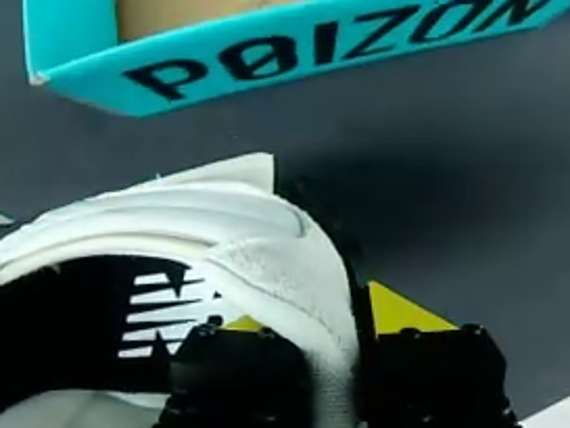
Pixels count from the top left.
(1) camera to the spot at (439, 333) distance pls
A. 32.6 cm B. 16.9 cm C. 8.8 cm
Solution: C.
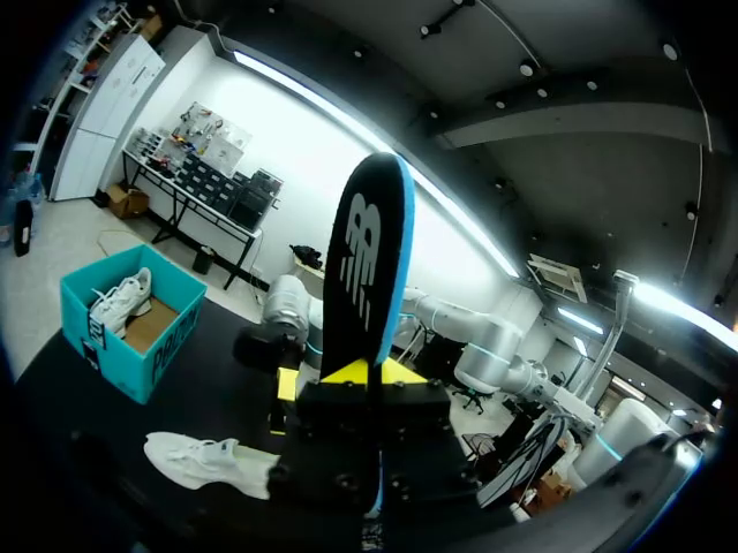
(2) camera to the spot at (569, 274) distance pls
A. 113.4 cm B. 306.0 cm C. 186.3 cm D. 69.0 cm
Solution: B.
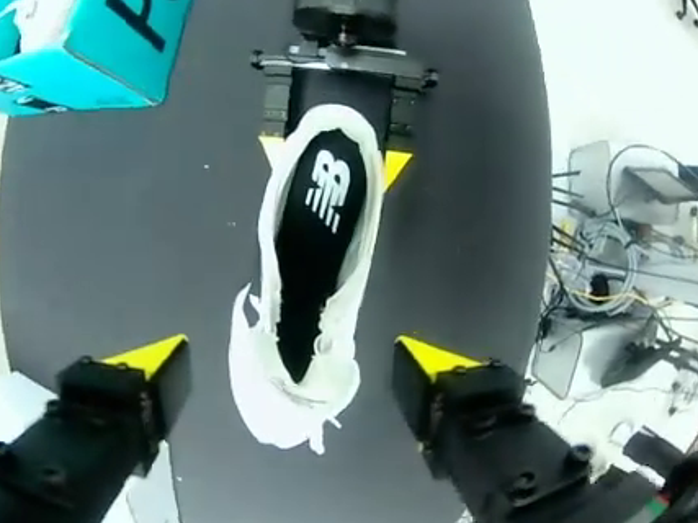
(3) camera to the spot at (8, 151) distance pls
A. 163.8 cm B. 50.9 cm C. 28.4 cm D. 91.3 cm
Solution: C.
